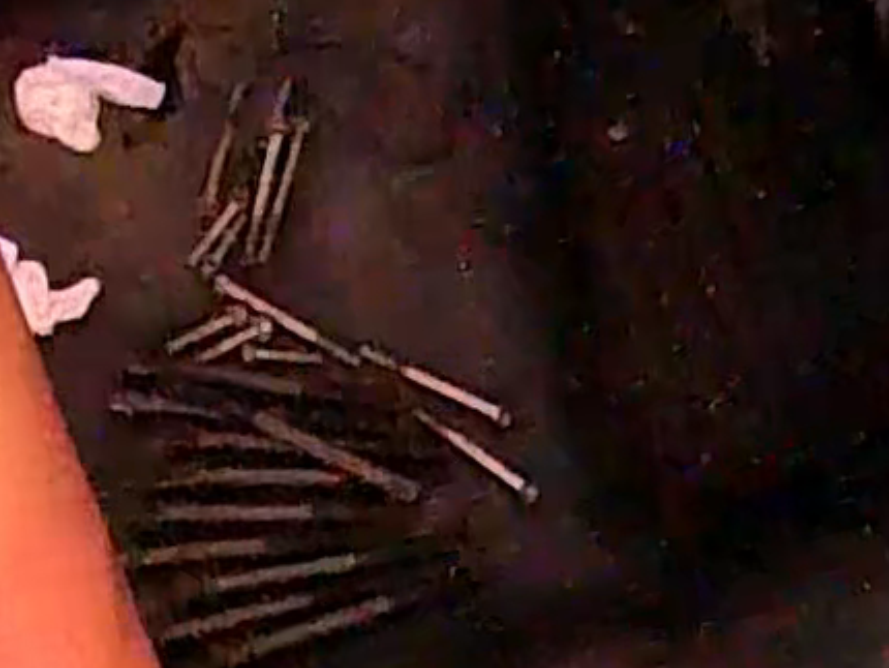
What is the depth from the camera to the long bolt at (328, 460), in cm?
50.4
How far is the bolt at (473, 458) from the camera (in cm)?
52.1
